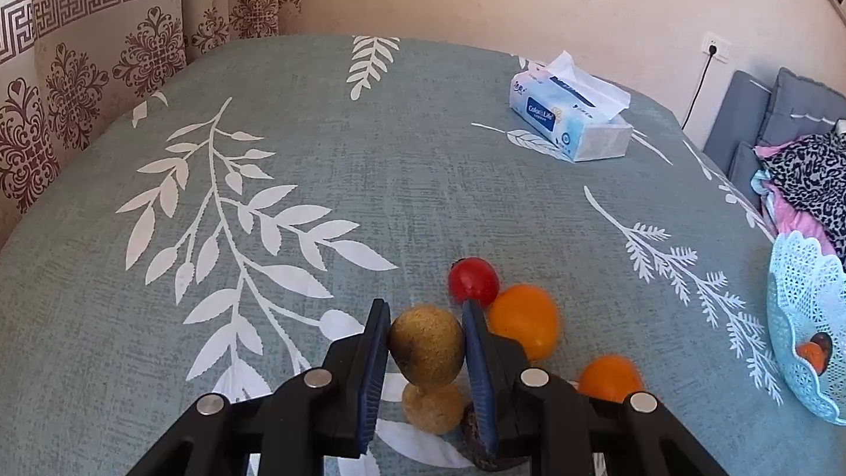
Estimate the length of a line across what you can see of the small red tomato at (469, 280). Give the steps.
Physical size ≈ 2.9 cm
Endpoints: (448, 277), (499, 285)
Size in the image = √((499 - 448)² + (285 - 277)²) = 52 px
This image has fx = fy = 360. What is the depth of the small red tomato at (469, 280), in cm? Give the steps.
Depth = focal length × physical size / size in the image = 360 × 2.9 / 52 = 20.1 cm
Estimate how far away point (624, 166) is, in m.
0.348
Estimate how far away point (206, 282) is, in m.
0.180
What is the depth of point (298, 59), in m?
0.414
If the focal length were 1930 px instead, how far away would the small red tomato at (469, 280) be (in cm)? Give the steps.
Depth = focal length × physical size / size in the image = 1930 × 2.9 / 52 = 107.6 cm
